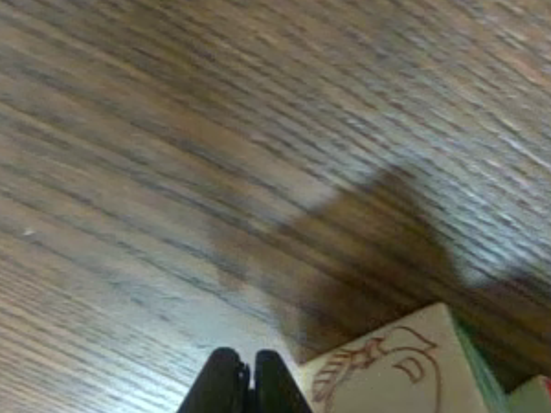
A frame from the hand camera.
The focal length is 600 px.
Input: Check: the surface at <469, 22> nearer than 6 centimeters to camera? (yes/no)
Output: No
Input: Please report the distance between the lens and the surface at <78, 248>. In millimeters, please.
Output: 98 millimeters
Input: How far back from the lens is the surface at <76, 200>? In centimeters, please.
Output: 9.3 centimeters
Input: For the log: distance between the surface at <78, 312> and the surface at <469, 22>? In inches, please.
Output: 3.1 inches
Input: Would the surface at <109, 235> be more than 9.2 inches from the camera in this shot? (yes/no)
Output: No
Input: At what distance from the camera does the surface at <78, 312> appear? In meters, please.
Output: 0.106 meters
